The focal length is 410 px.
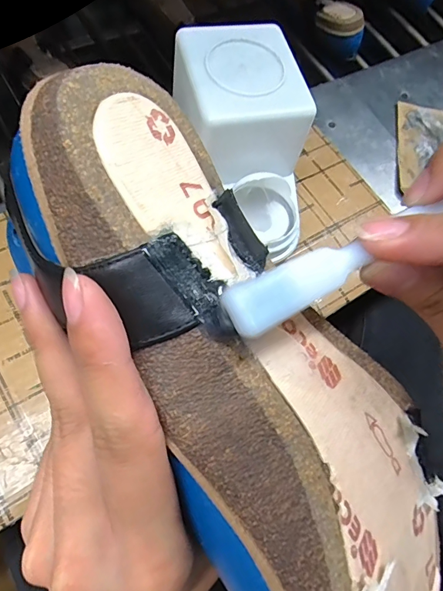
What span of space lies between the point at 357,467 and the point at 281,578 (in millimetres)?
36

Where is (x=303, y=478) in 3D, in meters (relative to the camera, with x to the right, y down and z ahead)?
(0.021, 0.048, 0.106)

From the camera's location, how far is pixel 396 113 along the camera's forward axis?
0.497 metres

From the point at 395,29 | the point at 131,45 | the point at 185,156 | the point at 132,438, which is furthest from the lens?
the point at 395,29

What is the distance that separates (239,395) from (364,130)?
1.497 ft

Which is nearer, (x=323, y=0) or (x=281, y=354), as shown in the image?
(x=281, y=354)

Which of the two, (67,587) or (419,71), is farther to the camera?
(419,71)

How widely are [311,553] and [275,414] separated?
0.034 m

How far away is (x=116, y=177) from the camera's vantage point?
0.109 m

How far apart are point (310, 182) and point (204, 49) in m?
0.165

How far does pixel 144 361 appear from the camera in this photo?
114 mm

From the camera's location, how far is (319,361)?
0.129 m

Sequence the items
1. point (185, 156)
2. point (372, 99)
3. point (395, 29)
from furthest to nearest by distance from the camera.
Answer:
point (395, 29), point (372, 99), point (185, 156)

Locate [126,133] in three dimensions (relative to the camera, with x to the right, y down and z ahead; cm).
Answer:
(-2.6, -4.5, 11.3)

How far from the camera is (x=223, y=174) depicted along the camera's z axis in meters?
0.367

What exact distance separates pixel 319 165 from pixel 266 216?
10.9 cm

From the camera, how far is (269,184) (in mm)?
375

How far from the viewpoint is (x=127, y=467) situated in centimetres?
10.5

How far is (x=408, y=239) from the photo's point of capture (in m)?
0.111

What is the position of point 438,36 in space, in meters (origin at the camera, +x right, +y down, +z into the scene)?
(0.350, -0.417, 0.661)

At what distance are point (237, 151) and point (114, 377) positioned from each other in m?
0.286

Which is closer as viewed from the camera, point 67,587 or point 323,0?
point 67,587

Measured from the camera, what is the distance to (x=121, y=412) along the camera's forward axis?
0.104m
